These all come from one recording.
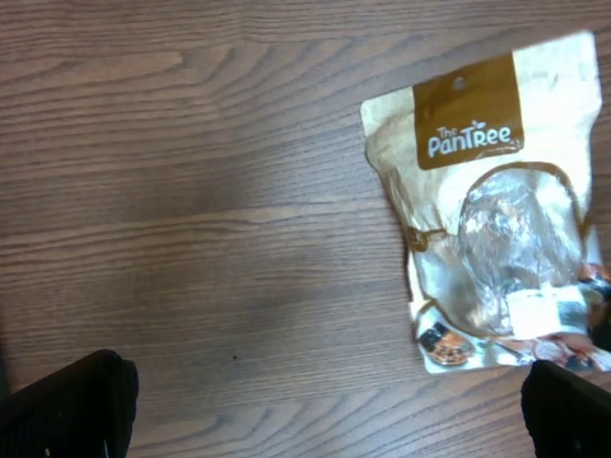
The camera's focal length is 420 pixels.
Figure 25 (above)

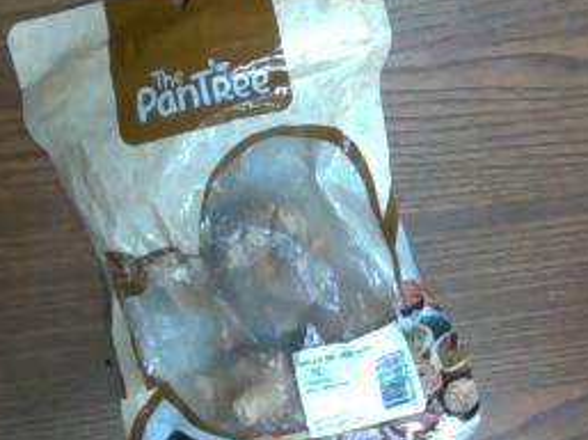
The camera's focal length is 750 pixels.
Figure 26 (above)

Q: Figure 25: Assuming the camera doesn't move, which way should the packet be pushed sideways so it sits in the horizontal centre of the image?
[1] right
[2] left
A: 2
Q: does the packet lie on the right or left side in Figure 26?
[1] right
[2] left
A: 2
